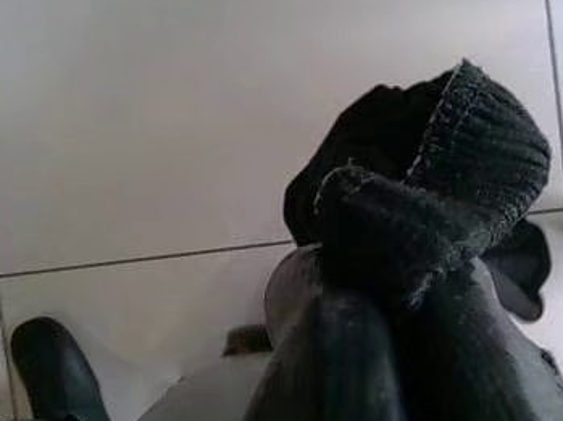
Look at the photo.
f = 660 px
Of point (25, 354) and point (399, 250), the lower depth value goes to point (399, 250).
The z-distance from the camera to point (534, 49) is 575 mm.
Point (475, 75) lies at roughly 95 mm from the camera.
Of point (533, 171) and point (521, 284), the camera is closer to point (533, 171).
